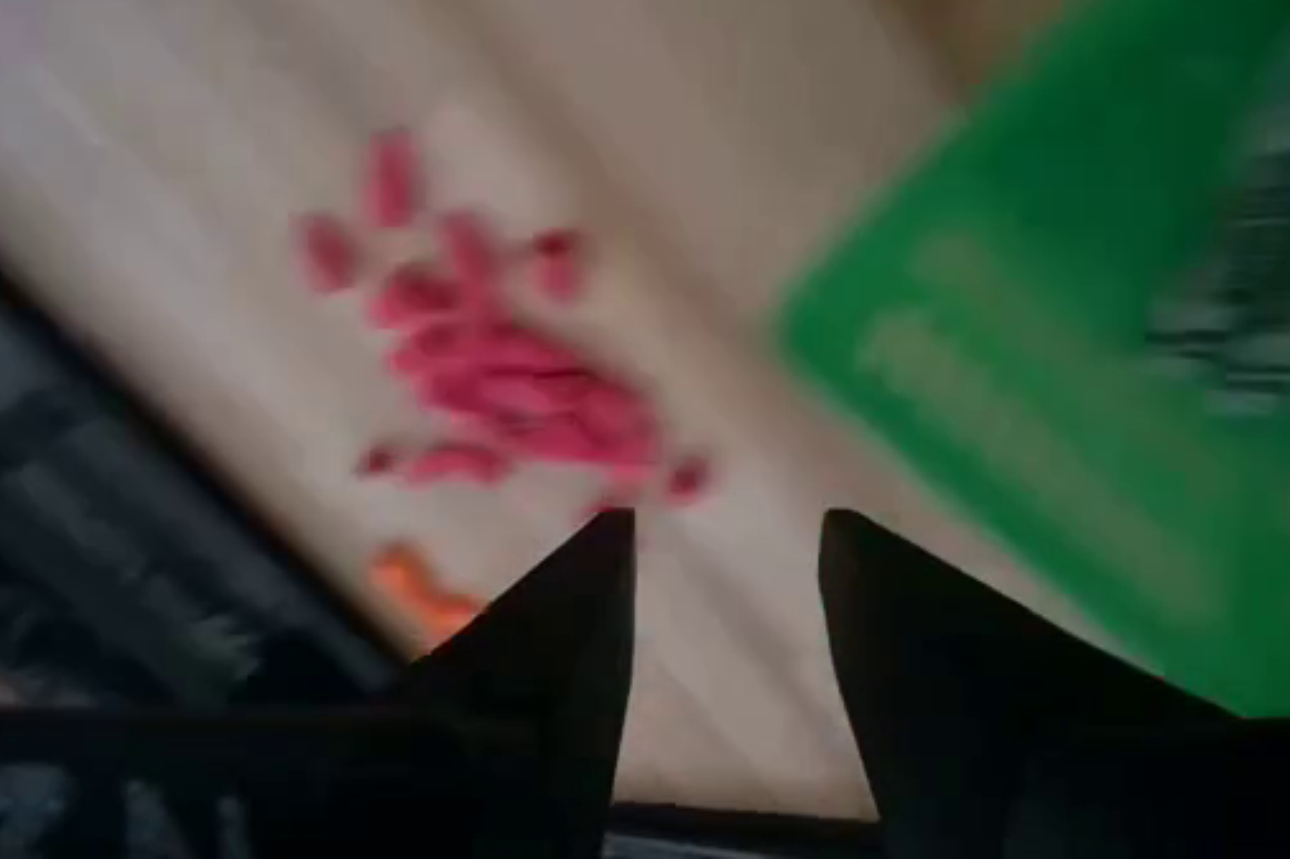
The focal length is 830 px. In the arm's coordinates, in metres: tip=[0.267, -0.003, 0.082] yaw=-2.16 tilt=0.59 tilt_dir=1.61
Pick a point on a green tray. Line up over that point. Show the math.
Green tray: pixel (1253, 539)
Where the gripper would land: (822, 412)
Gap right in the image ≈ 0.073 m
Gap up in the image ≈ -0.030 m
Image right, in the arm's axes = (cos(yaw), sin(yaw)) = (cos(-2.16), sin(-2.16)) = (-0.556, -0.831)
Image up, in the arm's axes = (-sin(yaw), cos(yaw)) = (0.831, -0.556)
Move = gap right × image right + gap up × image up = 0.073 × (-0.556, -0.831) + (-0.030) × (0.831, -0.556) = (-0.066, -0.044) m
Target = tip + move = (0.267, -0.003) + (-0.066, -0.044) = (0.201, -0.047) m
Length of the move = √((-0.066)² + (-0.044)²) = 0.079 m
Already lined up (within 0.02 m)? 0.079 ≥ 0.02, so no
